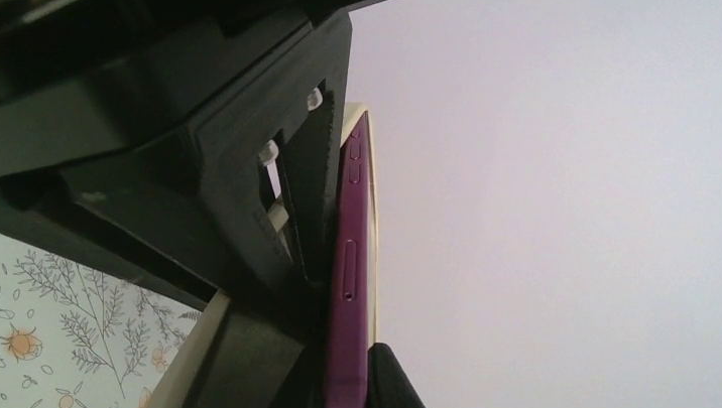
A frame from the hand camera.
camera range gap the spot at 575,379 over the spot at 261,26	386 mm
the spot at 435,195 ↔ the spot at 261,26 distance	452 mm
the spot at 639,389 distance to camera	429 mm
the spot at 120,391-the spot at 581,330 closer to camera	the spot at 120,391
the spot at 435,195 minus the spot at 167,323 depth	138 mm
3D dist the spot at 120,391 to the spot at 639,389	471 mm
